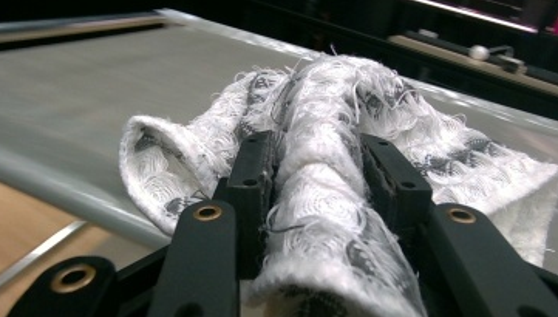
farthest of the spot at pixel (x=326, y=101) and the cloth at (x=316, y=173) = The spot at pixel (x=326, y=101).
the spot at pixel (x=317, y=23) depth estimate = 123.8 cm.
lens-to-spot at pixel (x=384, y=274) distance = 6.6 cm.
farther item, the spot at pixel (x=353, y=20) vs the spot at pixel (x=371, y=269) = The spot at pixel (x=353, y=20).
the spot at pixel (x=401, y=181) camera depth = 7.8 cm.
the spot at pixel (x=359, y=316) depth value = 6.5 cm.
